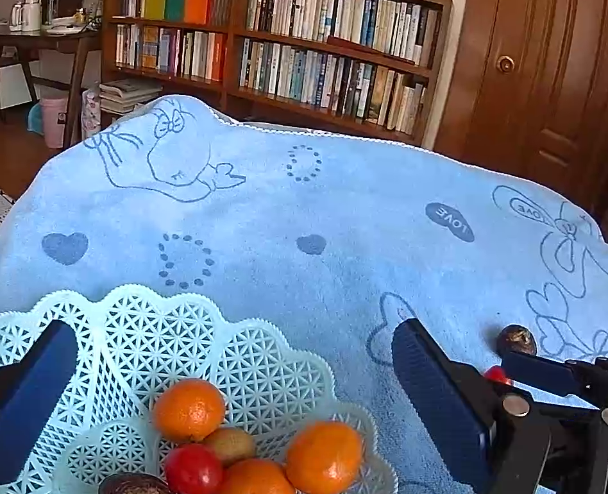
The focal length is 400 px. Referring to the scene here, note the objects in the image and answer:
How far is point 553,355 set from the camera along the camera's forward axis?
321mm

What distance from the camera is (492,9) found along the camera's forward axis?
117.3 cm

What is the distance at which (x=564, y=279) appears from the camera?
42.9cm

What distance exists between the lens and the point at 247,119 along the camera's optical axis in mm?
1616

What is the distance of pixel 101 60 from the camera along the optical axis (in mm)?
1779

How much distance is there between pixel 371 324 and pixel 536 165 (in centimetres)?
142.5

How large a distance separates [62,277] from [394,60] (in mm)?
1271

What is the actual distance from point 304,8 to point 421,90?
0.535 m

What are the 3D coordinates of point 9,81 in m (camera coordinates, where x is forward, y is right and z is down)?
(2.108, -2.120, -1.207)

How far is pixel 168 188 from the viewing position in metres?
0.366

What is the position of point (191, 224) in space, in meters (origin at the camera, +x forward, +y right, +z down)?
(0.353, -0.103, -0.021)

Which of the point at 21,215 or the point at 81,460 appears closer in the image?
the point at 81,460

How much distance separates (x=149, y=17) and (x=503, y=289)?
6.214 feet

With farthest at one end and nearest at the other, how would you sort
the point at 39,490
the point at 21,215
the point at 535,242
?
1. the point at 535,242
2. the point at 21,215
3. the point at 39,490

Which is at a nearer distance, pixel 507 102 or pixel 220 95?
pixel 507 102

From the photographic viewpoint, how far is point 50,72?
2.241 meters

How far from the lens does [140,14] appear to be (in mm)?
1580
